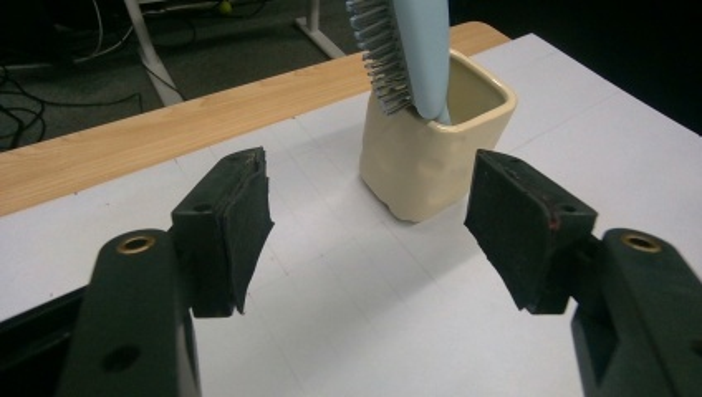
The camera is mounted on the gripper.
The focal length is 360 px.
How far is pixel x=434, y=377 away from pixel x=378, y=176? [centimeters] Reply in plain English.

In the real scene, pixel x=434, y=377 and pixel x=378, y=176 are separated by 14.9 centimeters, point to point.

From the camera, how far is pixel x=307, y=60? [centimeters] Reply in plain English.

Measured from the camera, pixel x=307, y=60 is 164.0 centimeters away.

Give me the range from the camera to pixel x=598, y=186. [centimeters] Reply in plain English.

Pixel x=598, y=186 appears at a camera distance of 35.5 centimeters.

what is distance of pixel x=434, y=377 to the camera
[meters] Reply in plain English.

Pixel x=434, y=377 is at a depth of 0.232 meters.

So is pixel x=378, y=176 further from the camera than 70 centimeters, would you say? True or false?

false

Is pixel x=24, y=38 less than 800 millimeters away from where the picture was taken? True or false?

false

